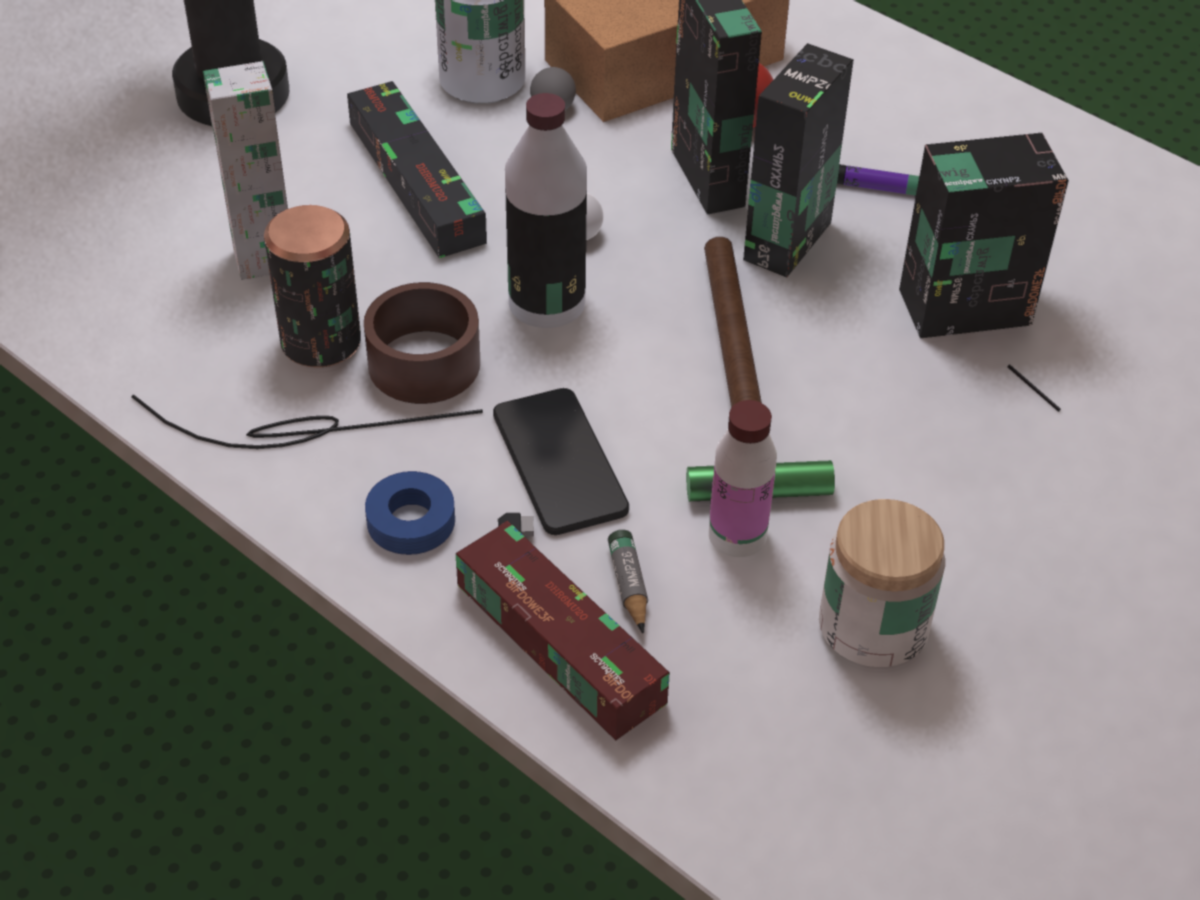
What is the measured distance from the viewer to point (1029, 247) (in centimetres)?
149.2

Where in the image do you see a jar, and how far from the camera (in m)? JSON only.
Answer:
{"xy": [882, 583], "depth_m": 1.249}

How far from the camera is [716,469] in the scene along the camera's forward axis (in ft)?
4.388

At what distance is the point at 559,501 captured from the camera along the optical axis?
4.622 ft

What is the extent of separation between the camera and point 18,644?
218.7cm

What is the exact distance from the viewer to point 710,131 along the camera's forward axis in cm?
159.0

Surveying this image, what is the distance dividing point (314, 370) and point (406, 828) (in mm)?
701

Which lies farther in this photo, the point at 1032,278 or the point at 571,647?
the point at 1032,278

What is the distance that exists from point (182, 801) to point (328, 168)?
2.502ft

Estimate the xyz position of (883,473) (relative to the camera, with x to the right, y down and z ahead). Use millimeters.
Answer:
(219, 18, 1444)

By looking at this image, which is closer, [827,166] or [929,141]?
[827,166]

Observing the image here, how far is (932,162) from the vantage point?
1462 mm

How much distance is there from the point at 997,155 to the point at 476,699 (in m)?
0.592

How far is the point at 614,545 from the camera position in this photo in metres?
1.370

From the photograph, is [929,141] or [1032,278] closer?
[1032,278]

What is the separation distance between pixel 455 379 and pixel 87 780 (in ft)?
2.779

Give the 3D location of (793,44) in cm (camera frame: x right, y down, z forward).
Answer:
(19.0, -39.7, 183.0)

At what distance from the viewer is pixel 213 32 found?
167.0cm
